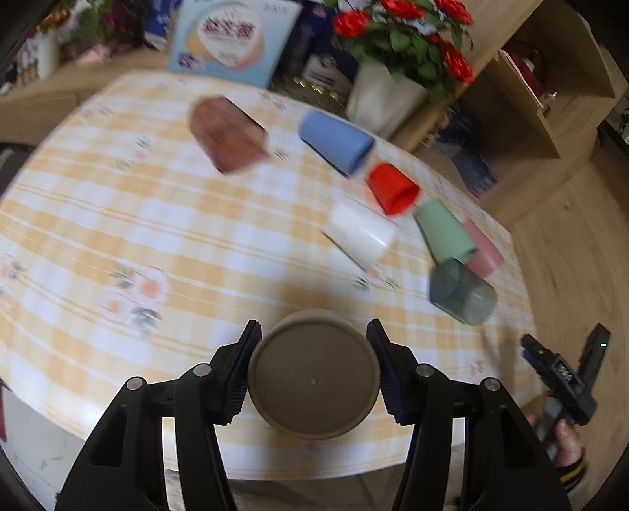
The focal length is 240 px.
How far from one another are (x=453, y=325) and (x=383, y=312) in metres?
0.139

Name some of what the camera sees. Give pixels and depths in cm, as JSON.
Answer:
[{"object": "beige cup", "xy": [313, 377], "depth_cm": 8.3}]

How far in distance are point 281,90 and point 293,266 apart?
19.00 inches

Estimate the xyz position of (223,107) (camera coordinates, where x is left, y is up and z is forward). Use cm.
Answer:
(10.4, 17.8, 22.6)

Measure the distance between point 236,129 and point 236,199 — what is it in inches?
3.01

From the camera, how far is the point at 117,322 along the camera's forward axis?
0.146 m

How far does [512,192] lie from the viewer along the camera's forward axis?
56.1cm

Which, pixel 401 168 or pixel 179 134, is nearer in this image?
pixel 179 134

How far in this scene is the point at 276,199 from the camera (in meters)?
0.273

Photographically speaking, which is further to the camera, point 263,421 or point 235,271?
point 235,271

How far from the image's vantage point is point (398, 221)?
0.354m

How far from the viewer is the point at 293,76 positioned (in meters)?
0.550

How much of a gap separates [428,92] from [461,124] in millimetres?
429

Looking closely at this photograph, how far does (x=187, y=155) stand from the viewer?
0.821 ft

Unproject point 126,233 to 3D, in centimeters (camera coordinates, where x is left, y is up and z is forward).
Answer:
(17.9, 2.7, 18.1)

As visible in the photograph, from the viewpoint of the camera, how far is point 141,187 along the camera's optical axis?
207 mm

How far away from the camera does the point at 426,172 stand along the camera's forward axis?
1.665 feet

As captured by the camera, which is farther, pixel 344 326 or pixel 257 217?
pixel 257 217
